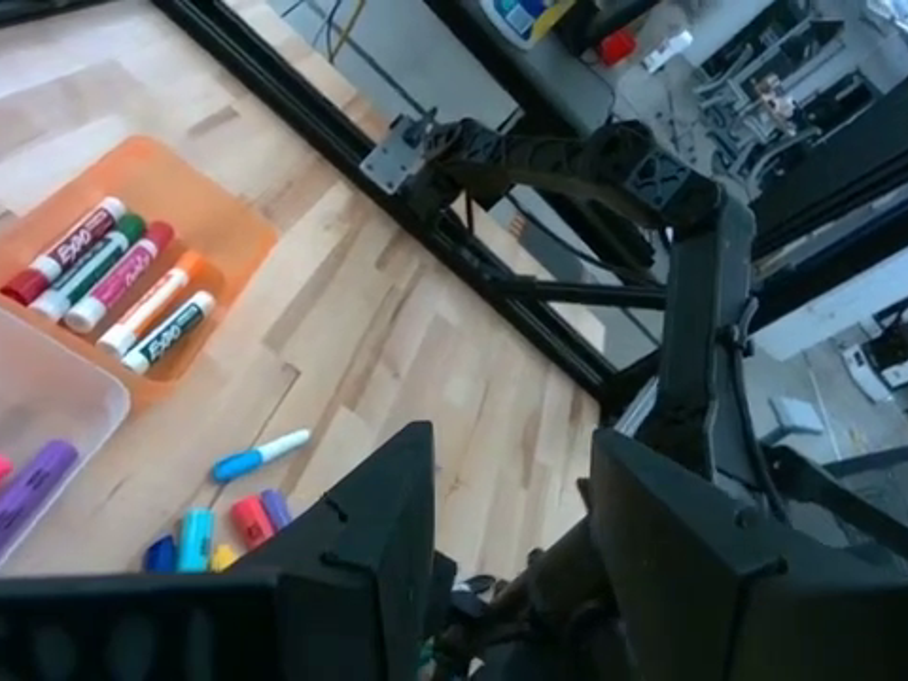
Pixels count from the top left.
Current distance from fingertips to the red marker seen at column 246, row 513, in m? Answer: 0.355 m.
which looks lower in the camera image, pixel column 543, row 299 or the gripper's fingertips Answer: The gripper's fingertips.
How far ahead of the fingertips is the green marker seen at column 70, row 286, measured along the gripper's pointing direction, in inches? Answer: 11.8 in.
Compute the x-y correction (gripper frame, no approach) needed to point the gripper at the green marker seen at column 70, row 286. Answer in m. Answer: Left 0.275 m; down 0.046 m.
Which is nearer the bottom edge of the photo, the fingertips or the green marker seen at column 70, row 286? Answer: The fingertips.
